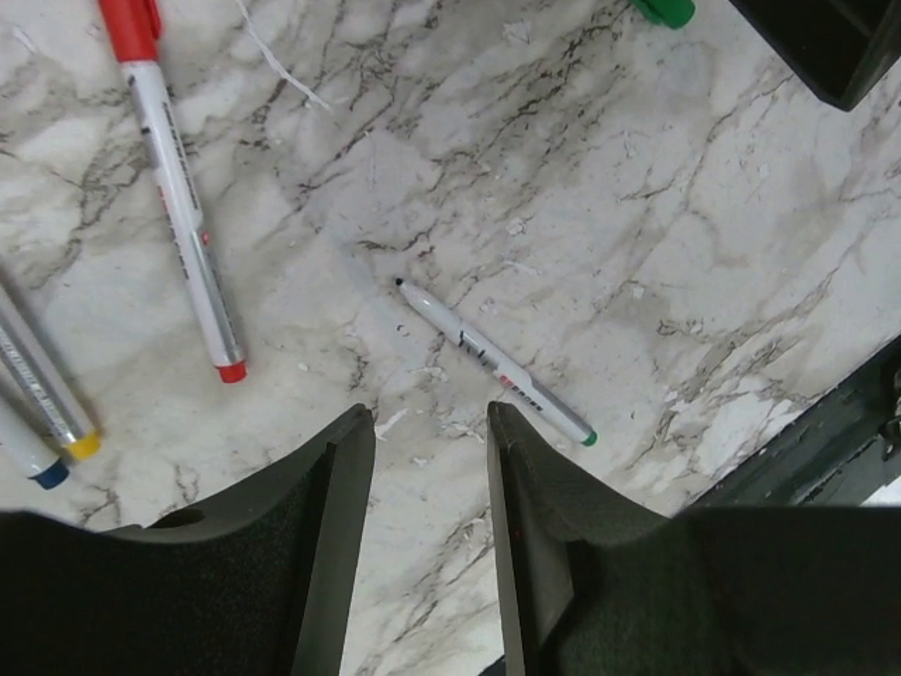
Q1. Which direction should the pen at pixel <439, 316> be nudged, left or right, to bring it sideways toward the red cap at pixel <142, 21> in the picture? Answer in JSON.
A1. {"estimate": "left"}

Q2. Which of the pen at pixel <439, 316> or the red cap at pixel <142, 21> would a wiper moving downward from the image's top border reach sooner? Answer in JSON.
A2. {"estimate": "the red cap"}

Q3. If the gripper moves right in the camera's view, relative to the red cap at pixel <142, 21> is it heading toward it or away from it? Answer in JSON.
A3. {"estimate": "away from it"}

